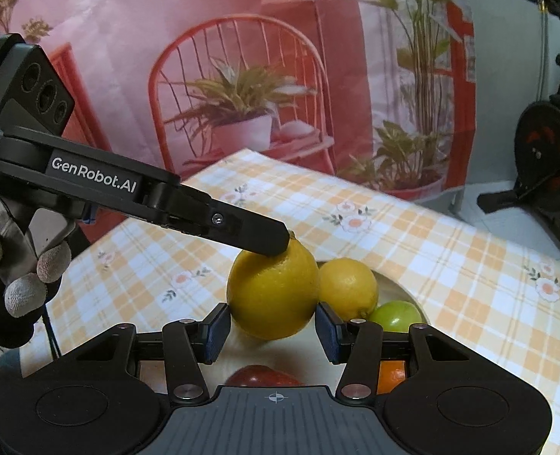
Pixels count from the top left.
Distance from camera: which is greater, point column 81, row 277 or point column 150, row 102? Use a full sentence. Answer: Of point column 81, row 277 and point column 150, row 102, the more remote from the camera is point column 150, row 102.
How much is the distance from point column 491, row 162 to point column 81, row 277? Answer in millimetres. Use a full sentence. Answer: The Euclidean distance from point column 491, row 162 to point column 81, row 277 measures 1585 mm.
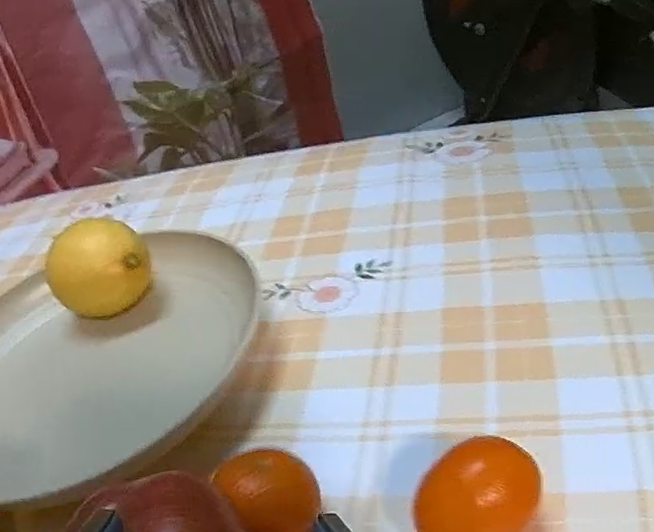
Distance from camera: which is greater, point column 283, row 500 or point column 653, row 113? Use a full sentence. Answer: Of point column 283, row 500 and point column 653, row 113, the more remote from the camera is point column 653, row 113.
How much is the distance from point column 404, row 5 to point column 283, row 500? Answer in millimetres. Use a full sentence. Answer: The Euclidean distance from point column 404, row 5 to point column 283, row 500 measures 1503 mm.
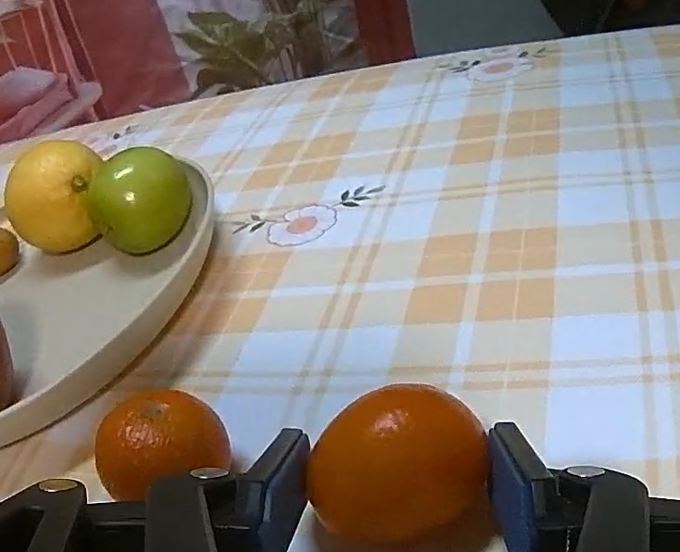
Distance from camera: which is greater, point column 548, row 171 or point column 463, row 433? Use a full sentence. Answer: Of point column 548, row 171 and point column 463, row 433, the more remote from the camera is point column 548, row 171.
How much is the distance from point column 539, row 536 to point column 548, row 171? Answer in millimetres. Use a full sentence. Answer: The Euclidean distance from point column 539, row 536 to point column 548, row 171 measures 203 mm.
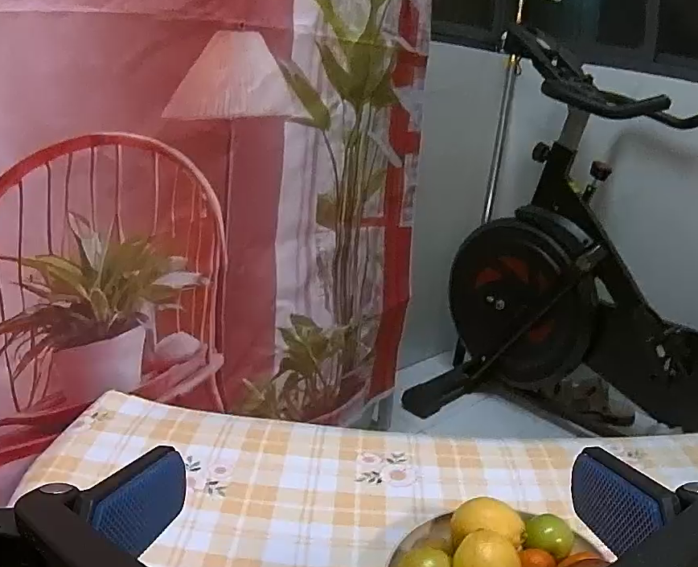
Distance from camera: which is greater, point column 403, row 63 or point column 222, row 137? Use a full sentence. Answer: Of point column 403, row 63 and point column 222, row 137, the more remote from the camera is point column 403, row 63.
How much is the distance from point column 403, row 261 to point column 562, row 426? Answer in millimetres. Use a full sentence. Answer: The Euclidean distance from point column 403, row 261 to point column 562, row 426 measures 738 mm.
